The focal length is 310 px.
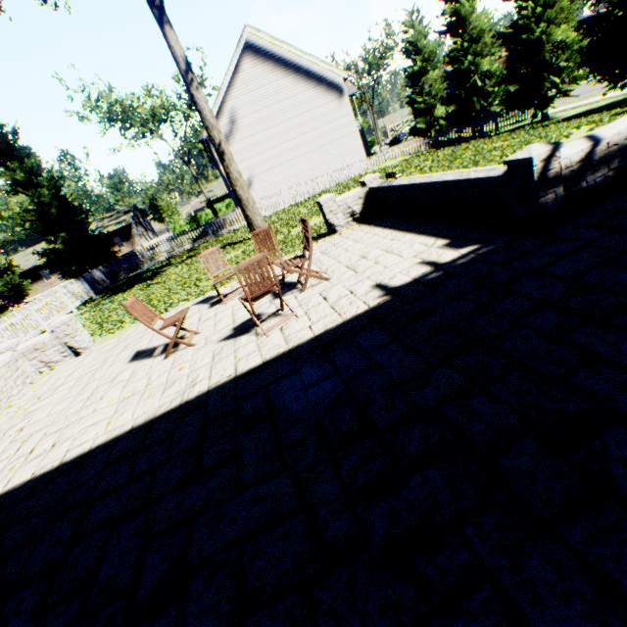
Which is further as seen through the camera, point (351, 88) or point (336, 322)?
point (351, 88)

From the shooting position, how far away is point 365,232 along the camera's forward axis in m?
7.52

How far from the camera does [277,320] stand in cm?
498

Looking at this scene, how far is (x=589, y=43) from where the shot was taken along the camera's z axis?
14.9 meters

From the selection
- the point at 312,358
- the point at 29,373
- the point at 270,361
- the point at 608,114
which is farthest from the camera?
the point at 608,114

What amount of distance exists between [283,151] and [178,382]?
2164 centimetres

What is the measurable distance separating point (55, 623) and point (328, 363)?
8.99 feet

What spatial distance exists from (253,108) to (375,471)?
24227 mm

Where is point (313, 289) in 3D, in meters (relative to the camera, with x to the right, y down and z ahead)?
(0.01, -0.43, 5.56)

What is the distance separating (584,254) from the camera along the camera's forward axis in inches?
131

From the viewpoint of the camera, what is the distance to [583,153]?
3936mm

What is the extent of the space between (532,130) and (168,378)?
1705cm

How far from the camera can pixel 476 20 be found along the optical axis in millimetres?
21281

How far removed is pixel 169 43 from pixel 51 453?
45.8ft

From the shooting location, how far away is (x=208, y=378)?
4203 millimetres

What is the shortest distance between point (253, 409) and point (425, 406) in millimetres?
1711

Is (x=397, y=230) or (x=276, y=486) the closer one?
(x=276, y=486)

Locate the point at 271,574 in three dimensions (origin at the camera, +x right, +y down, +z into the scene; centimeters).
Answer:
(-24, 151, 181)

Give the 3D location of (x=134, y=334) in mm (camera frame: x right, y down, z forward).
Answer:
(-4391, 517, 7699)

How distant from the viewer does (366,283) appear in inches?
192

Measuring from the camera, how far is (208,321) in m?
6.32

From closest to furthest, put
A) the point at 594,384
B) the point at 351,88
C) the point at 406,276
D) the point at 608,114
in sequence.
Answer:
the point at 594,384 → the point at 406,276 → the point at 608,114 → the point at 351,88
